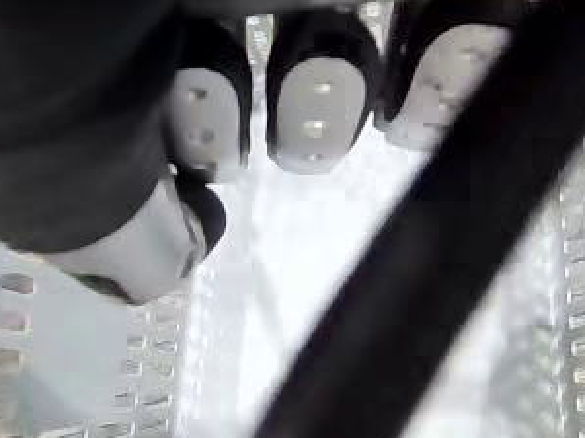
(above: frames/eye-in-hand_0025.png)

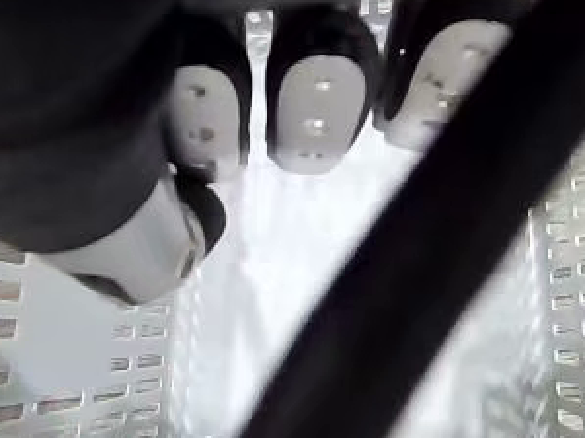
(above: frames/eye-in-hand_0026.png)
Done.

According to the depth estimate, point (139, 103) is 6.3 centimeters from the camera.
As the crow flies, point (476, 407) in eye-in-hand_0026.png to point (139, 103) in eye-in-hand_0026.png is 32.8 centimeters.
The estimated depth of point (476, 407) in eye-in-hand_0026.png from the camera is 34.7 centimeters.
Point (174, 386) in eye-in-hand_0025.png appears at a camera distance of 32.4 centimeters.
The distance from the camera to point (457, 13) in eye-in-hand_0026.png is 7.7 centimeters.
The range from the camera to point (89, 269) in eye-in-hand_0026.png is 8.9 centimeters.
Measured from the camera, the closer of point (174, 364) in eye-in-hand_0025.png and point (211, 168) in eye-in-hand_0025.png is point (211, 168) in eye-in-hand_0025.png.
